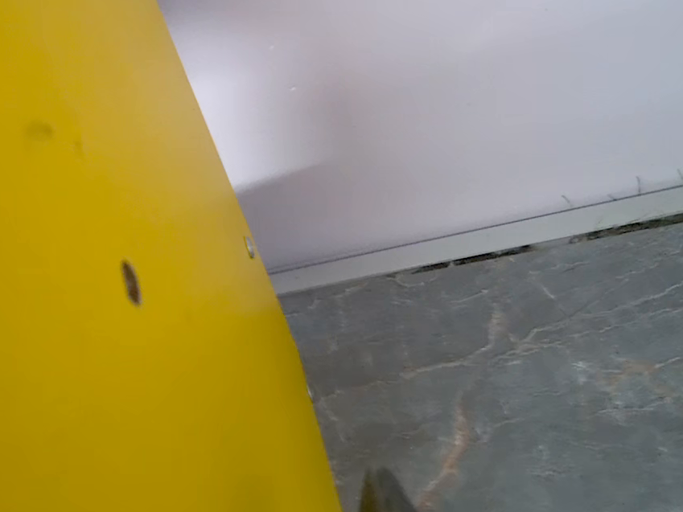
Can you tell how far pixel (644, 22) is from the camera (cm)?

33.4 cm

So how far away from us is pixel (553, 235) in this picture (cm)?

41.5 cm

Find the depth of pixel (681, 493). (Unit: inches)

11.9 in

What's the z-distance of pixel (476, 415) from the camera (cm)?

33.8 cm

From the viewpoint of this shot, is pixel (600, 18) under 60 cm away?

Yep

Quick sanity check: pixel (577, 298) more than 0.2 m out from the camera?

Yep

